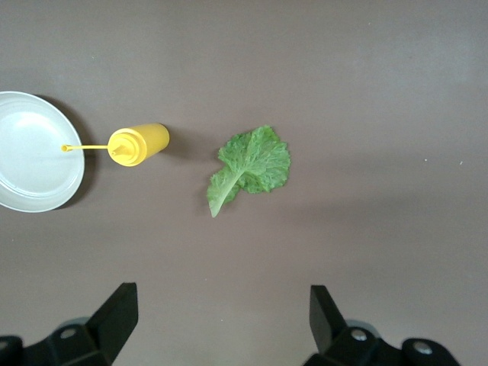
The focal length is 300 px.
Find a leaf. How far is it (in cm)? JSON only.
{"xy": [255, 156], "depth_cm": 49.5}
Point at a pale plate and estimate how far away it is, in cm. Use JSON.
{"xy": [41, 175], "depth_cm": 50.6}
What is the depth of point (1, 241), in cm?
54.6
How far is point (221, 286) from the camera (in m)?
0.574
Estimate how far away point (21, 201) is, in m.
0.510
